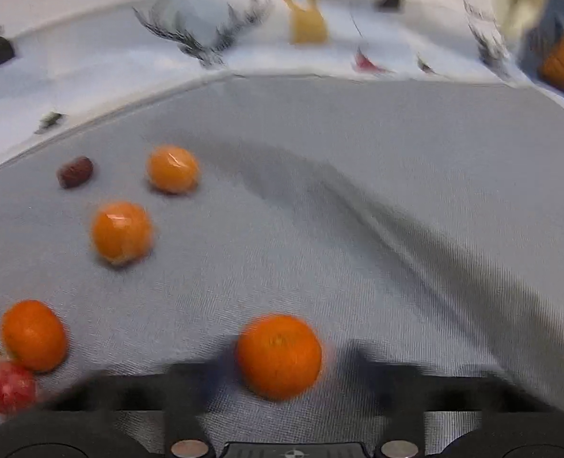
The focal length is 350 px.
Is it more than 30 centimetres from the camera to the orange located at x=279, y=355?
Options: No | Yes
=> No
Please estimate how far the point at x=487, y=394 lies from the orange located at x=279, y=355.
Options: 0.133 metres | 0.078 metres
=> 0.078 metres
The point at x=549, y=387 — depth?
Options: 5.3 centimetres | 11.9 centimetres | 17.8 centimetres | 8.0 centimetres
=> 11.9 centimetres
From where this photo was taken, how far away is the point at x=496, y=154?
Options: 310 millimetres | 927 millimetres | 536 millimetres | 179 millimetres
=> 310 millimetres
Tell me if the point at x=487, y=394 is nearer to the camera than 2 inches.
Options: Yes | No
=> No
